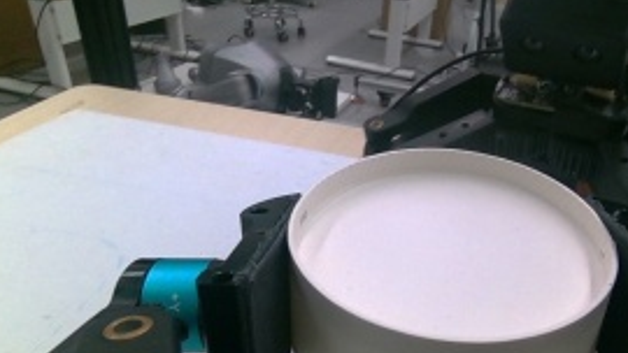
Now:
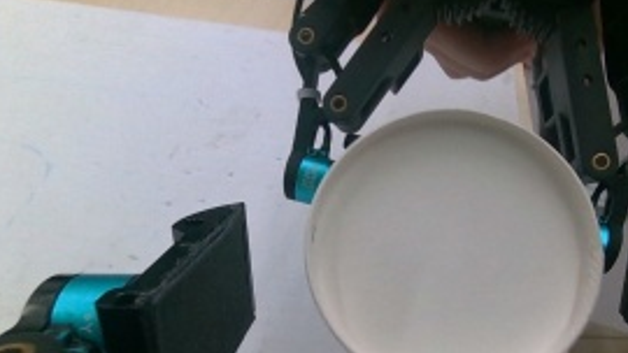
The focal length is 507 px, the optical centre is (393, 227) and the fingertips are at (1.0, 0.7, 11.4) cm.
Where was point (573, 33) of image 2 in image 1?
[614, 156]
